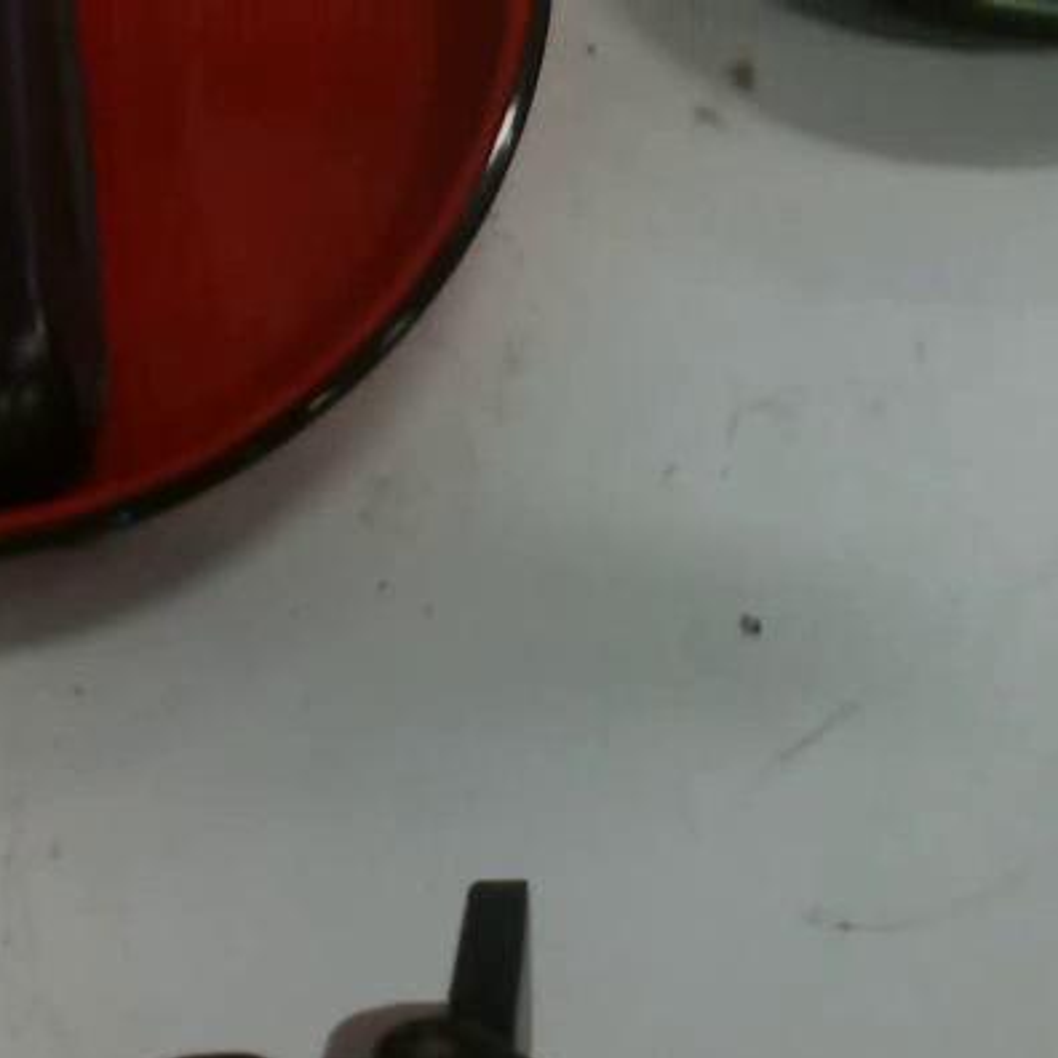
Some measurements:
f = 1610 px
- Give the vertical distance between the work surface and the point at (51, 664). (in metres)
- 0.000 meters
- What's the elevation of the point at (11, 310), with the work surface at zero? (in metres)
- 0.035 meters
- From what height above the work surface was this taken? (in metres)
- 0.316 meters
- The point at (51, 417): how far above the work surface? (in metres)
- 0.027 meters
